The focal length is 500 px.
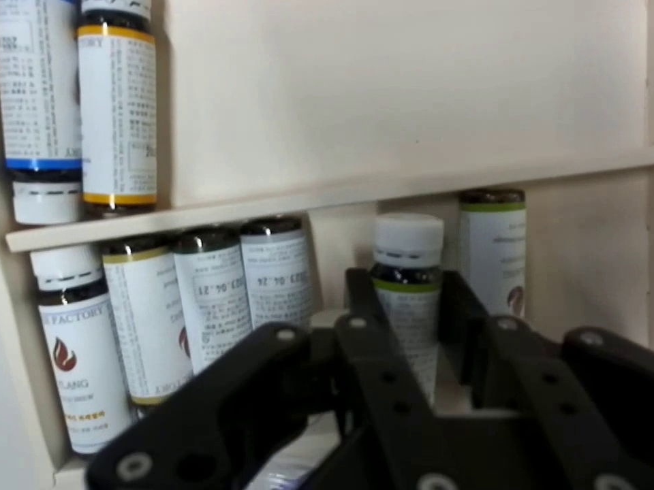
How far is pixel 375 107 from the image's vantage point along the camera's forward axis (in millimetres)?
192

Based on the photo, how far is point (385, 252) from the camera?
0.161 metres

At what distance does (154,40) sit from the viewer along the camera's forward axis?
0.170 metres

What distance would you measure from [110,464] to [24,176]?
4.80 inches

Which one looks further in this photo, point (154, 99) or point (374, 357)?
point (154, 99)

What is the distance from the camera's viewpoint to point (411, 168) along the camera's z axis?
197mm

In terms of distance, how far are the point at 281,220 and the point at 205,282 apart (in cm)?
3.5

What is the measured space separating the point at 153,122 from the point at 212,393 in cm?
11.1

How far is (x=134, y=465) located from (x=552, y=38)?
7.89 inches

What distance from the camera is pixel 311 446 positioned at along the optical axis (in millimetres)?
214

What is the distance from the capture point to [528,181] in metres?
0.203

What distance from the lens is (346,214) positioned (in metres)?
0.198

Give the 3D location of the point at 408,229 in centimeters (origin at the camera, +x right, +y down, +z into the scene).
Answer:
(2.5, -0.5, 15.7)

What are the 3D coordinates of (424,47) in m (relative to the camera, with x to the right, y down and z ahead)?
(0.037, -0.075, 0.190)

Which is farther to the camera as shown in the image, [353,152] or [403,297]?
[353,152]

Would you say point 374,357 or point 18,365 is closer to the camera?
point 374,357

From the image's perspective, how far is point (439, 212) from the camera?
0.196 m

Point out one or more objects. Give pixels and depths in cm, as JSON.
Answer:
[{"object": "light-brown wooden tray", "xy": [408, 81], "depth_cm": 19.1}, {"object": "bottle", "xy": [410, 300], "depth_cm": 15.8}]
